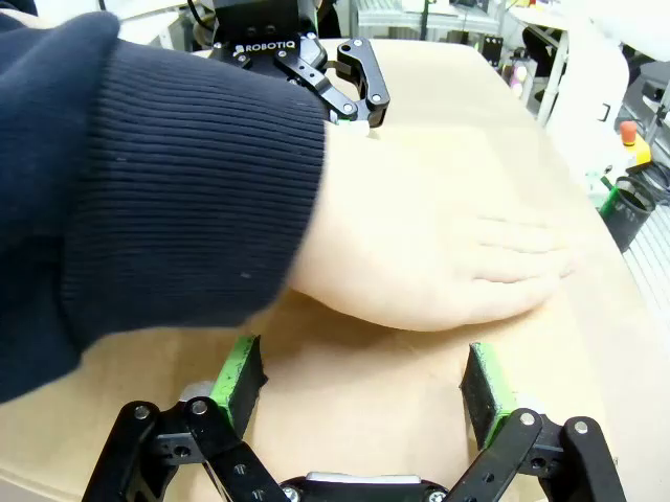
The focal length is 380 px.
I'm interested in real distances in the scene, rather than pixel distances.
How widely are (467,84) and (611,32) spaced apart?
259 mm

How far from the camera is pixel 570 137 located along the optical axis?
52.9 cm

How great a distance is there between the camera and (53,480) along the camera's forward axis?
0.191 metres

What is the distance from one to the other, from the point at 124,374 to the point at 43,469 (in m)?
0.111

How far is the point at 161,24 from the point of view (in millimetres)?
899

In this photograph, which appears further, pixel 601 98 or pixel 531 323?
pixel 601 98

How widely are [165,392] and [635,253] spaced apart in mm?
681

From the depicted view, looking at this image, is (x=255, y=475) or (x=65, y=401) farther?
(x=65, y=401)

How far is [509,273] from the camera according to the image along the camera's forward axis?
0.172m

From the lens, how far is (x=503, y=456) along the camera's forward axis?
0.075m

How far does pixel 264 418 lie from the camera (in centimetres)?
13.7

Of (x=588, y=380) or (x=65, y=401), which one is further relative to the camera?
(x=65, y=401)

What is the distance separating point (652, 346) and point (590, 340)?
0.243 feet

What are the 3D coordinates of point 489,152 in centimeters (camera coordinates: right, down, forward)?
(10.7, -7.3, 24.3)

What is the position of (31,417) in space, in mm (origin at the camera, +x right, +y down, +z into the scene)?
(-249, 133, 220)

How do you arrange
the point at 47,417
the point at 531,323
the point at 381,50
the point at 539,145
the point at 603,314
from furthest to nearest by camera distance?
the point at 381,50 → the point at 539,145 → the point at 603,314 → the point at 47,417 → the point at 531,323

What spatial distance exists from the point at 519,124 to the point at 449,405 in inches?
17.84

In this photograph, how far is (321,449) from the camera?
0.128m

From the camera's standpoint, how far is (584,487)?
6.4 cm

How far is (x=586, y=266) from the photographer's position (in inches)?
12.18

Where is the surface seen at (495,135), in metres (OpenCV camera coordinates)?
(0.205, -0.155, 0.441)

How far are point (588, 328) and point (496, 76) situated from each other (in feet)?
1.545

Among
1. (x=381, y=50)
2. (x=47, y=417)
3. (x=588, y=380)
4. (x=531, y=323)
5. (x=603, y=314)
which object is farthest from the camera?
(x=381, y=50)
